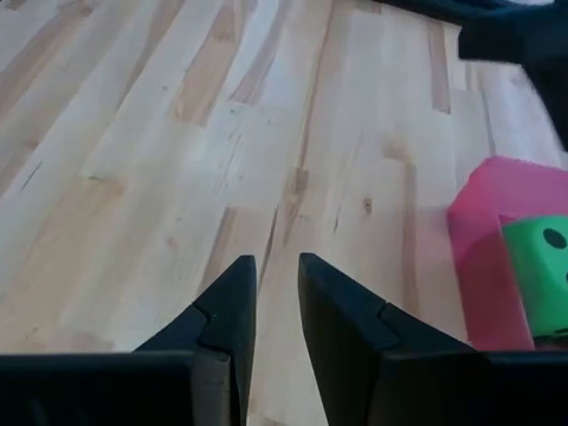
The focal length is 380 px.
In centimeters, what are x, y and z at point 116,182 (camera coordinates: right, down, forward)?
(-14.5, -2.6, 32.2)

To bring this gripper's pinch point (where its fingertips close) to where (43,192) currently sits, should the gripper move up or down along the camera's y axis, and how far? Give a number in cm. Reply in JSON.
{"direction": "up", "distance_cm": 3.6}

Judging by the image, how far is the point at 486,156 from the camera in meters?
0.45

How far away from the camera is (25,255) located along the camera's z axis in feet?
0.89

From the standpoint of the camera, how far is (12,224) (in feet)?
0.92

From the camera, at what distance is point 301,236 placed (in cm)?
33.8

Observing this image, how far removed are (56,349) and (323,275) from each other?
237 mm

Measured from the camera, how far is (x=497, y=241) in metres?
0.32

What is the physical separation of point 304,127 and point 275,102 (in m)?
0.04

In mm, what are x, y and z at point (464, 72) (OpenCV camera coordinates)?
(235, -184, 527)

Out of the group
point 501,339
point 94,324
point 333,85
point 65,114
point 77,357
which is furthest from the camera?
point 333,85

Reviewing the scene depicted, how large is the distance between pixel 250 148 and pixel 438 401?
1.135ft

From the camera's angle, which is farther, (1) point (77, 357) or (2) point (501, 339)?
(2) point (501, 339)

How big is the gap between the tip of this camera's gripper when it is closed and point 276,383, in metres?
0.19

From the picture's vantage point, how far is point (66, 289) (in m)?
0.27

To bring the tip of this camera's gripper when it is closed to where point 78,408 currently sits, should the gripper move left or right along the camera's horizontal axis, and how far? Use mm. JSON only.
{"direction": "left", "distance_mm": 20}

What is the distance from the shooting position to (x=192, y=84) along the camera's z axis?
405 mm

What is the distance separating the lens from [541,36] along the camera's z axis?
0.23 metres

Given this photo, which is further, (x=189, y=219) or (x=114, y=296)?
(x=189, y=219)

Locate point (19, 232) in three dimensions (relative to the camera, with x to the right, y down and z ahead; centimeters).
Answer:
(-20.4, 1.5, 27.9)

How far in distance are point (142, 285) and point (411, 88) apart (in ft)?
1.27

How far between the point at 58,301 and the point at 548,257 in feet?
1.13

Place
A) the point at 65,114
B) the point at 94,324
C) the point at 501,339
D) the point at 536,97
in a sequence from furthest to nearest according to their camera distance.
the point at 536,97 > the point at 65,114 > the point at 501,339 > the point at 94,324

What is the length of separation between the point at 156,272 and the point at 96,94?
0.665ft

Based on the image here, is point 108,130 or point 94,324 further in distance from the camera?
point 108,130

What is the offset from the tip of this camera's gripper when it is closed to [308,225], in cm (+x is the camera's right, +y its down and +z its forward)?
(2.1, -0.8, 23.6)

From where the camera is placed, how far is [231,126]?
15.19 inches
